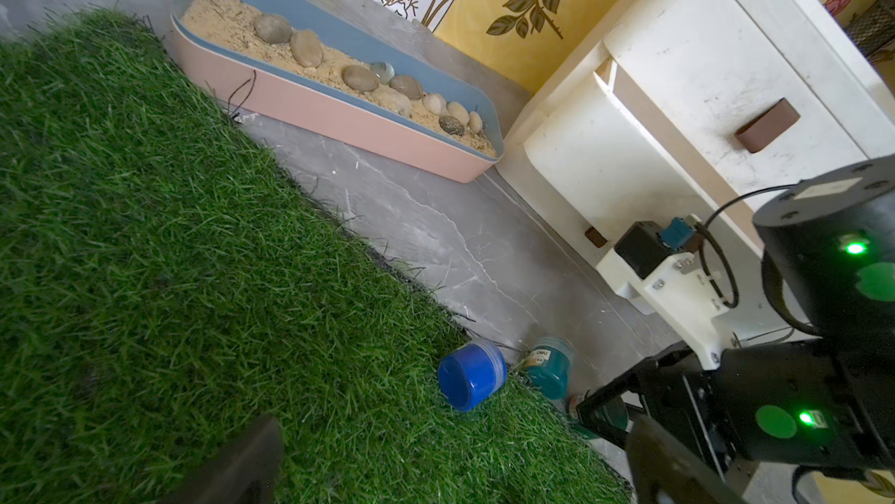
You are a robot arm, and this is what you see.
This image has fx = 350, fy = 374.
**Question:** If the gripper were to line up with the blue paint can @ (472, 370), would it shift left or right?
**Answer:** right

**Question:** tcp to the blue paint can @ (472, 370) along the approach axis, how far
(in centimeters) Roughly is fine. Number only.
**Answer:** 9

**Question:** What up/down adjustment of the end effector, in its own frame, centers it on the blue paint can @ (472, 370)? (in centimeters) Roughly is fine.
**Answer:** down 8

